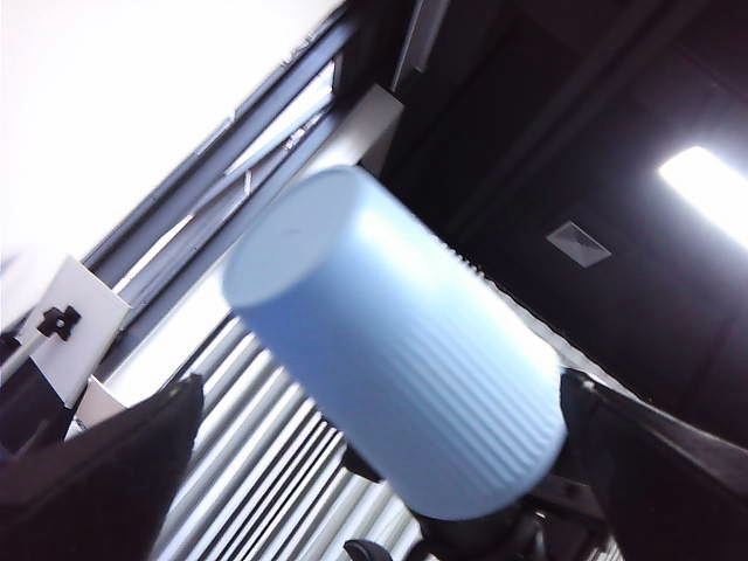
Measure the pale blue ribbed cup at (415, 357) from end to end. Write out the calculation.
Real size: about 16.5 cm
Endpoints: (272, 202), (533, 485)
Size in the image = sqrt((533 - 272)^2 + (485 - 202)^2) = 385 px
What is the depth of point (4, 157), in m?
1.03
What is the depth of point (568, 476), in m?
0.29
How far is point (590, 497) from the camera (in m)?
0.29
